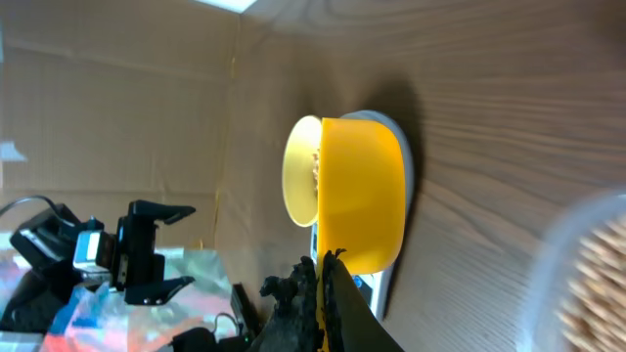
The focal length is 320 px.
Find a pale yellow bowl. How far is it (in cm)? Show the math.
Pixel: (305, 137)
Opposite edges: (298, 225), (303, 117)
Apparent span = sqrt((303 - 298)**2 + (225 - 117)**2) = 108 px
Physical span ~ 11.9 cm
Distance from the camera = focal length * physical span / apparent span = 320 * 11.9 / 108 = 35.3 cm
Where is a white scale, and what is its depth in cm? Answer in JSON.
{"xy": [373, 284], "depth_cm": 33.0}
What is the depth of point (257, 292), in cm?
70.7
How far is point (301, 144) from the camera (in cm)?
38.4
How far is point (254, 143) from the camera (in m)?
0.779
